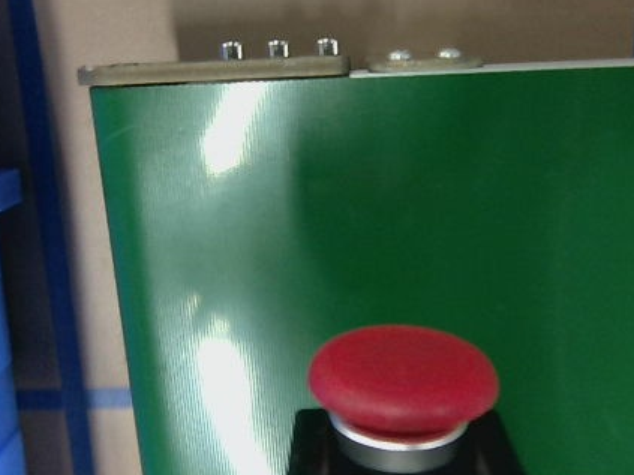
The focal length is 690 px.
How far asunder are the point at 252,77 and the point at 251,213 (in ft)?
0.135

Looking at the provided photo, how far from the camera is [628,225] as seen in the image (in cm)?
20.7

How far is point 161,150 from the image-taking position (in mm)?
210

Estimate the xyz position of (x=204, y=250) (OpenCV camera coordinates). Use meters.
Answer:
(-0.035, 0.004, 0.219)

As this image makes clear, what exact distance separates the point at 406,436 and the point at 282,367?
3.68 inches

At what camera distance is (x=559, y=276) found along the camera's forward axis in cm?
21.4

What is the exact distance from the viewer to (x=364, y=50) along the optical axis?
26.4 centimetres

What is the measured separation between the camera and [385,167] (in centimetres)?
20.7

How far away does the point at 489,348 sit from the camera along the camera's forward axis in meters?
0.222

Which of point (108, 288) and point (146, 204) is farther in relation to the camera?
point (108, 288)

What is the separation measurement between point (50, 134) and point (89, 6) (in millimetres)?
54

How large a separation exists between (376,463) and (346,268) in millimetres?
85

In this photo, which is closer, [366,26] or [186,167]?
[186,167]

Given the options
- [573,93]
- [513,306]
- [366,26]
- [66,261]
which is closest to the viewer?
[573,93]

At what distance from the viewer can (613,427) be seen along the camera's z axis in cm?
22.6

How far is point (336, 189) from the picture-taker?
0.689 feet

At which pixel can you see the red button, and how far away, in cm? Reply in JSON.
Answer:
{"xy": [402, 378], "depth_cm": 14.5}

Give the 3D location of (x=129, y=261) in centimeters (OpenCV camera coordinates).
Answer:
(-5.8, 0.7, 22.2)
